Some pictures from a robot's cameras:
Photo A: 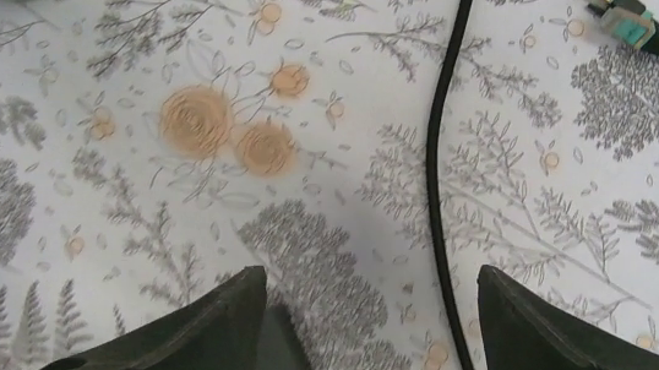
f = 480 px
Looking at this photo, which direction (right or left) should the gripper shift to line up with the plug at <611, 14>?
Right.
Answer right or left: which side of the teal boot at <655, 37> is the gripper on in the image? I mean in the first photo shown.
Left.
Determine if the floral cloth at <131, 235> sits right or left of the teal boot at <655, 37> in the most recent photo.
Left.
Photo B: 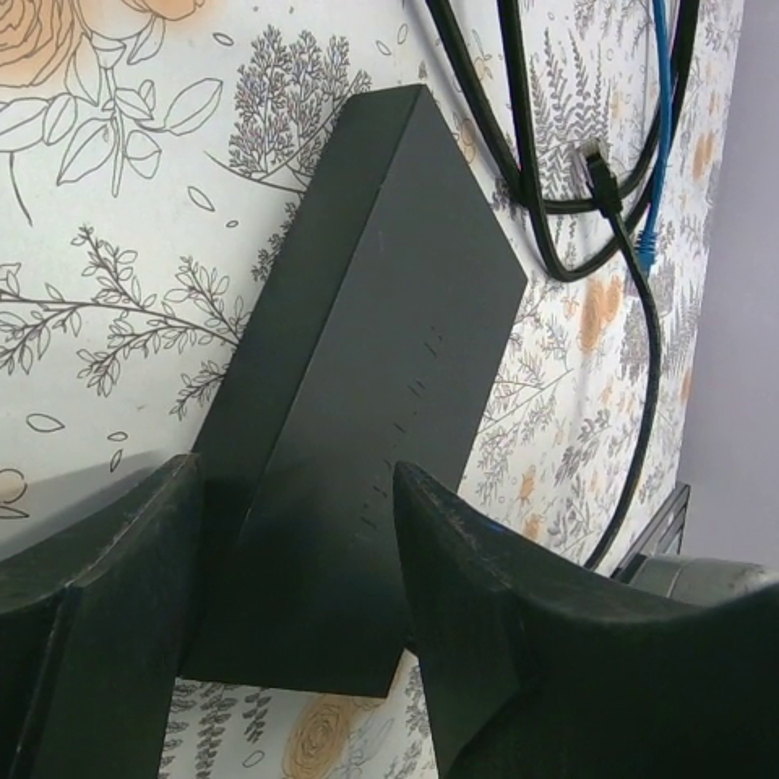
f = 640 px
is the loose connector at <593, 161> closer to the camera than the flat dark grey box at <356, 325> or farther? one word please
Farther.
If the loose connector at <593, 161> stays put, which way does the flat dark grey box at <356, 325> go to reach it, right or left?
Right.
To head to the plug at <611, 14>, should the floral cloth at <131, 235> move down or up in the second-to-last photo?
Up.
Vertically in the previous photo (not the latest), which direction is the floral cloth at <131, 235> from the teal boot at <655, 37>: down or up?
Down.
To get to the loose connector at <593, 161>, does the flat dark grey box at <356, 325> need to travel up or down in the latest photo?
Up.
